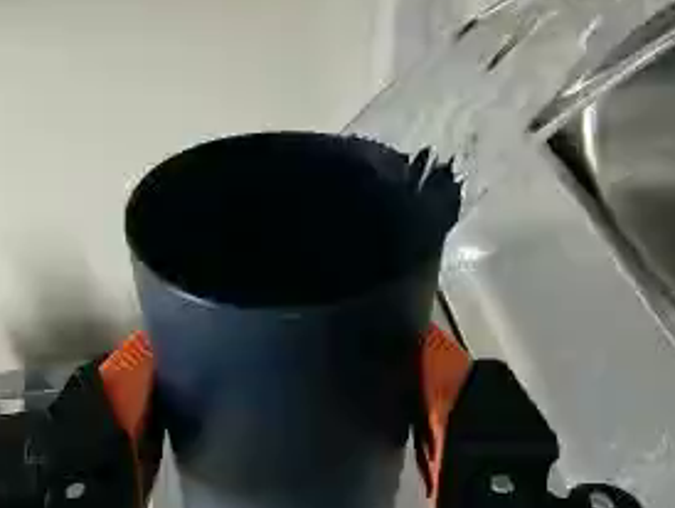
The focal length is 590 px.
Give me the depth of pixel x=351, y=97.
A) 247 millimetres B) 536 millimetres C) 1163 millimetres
B)
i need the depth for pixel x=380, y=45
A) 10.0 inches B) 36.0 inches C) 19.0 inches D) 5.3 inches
C)
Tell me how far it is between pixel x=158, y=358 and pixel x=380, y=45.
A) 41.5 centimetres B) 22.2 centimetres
A)
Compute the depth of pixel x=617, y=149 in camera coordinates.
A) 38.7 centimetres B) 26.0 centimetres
A)
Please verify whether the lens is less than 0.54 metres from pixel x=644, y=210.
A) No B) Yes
B)
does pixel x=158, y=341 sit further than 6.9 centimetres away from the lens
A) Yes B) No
A)
